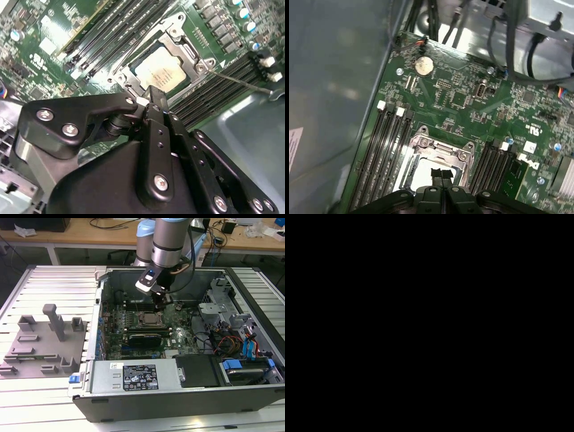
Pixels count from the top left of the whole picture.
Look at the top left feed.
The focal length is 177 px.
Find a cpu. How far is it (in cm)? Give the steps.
Position in the image: (160, 74)
Opposite edges: (142, 88), (178, 58)
Span in the image = sqrt((178 - 142)**2 + (88 - 58)**2) = 47 px
Real span ~ 4.8 cm
Depth = focal length * real span / span in the image = 177 * 4.8 / 47 = 18.1 cm
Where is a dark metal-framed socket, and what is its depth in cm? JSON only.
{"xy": [178, 33], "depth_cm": 17.0}
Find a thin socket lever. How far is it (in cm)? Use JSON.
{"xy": [235, 80], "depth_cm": 19.2}
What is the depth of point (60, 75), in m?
0.192
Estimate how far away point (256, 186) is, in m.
0.092
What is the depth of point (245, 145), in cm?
17.1
